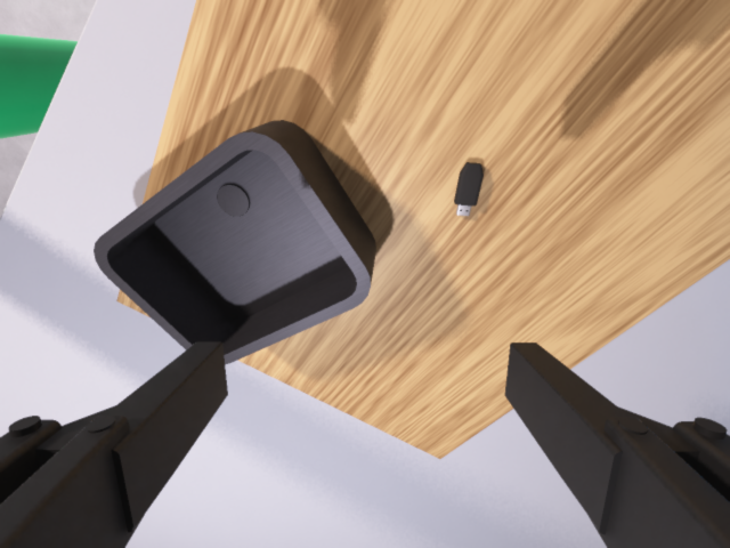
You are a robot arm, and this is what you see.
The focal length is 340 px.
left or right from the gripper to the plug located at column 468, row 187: right
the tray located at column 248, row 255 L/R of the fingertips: left
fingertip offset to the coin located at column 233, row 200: 84 millimeters left, 53 millimeters up, 117 millimeters forward
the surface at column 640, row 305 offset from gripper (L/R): 186 millimeters right
